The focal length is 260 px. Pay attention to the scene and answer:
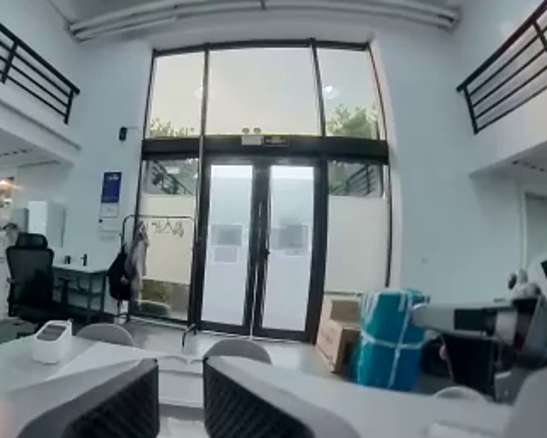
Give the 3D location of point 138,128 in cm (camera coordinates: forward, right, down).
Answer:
(306.8, -174.3, -128.3)

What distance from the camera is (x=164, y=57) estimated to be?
348.1 cm

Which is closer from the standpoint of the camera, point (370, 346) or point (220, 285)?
point (370, 346)

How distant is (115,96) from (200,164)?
5.582 feet

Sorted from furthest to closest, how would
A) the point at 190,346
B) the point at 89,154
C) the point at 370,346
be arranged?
the point at 89,154 > the point at 190,346 > the point at 370,346

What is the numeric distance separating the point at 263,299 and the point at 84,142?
3320 mm

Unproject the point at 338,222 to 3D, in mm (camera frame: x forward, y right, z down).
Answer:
(3369, 803, 39)

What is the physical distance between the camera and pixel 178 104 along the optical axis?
338.8 centimetres

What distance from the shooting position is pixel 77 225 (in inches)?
109.06

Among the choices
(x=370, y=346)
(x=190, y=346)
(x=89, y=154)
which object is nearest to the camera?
(x=370, y=346)

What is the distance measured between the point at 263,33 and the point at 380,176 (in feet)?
8.409

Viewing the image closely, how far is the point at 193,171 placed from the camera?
329.2 cm

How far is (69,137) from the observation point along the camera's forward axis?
8.641 feet

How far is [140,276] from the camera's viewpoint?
268.7cm

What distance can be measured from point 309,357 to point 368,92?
3.480 m

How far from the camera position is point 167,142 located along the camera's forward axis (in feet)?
10.674

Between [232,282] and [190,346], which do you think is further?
[232,282]

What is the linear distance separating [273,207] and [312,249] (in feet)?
2.323

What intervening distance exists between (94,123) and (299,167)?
9.649 feet

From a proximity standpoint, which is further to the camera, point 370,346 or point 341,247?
point 341,247

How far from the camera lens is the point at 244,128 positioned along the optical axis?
133.94 inches

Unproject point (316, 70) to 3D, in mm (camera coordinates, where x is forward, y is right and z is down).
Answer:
(3573, 705, -2066)

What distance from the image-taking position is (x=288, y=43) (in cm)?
361.5
